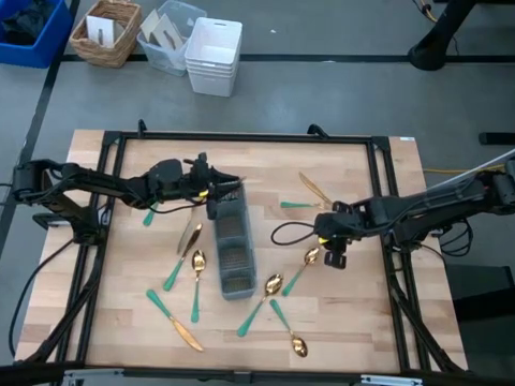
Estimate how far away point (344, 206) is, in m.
0.930
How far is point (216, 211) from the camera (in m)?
0.831
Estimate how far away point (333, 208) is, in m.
0.939
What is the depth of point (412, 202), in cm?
72.6
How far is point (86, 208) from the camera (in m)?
0.914
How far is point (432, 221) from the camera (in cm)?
84.7
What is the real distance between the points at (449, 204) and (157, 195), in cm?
63.5
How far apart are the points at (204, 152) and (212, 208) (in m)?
0.168
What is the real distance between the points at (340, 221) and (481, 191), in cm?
27.6
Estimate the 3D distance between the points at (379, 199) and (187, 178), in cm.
45.7
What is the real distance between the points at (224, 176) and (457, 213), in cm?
56.3
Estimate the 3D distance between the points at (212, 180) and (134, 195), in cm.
21.2
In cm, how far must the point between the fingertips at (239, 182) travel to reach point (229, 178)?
3.1
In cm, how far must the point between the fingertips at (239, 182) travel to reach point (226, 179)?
3.5
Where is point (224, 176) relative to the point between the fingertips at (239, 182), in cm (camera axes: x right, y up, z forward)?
-4.0, 1.7, -1.0
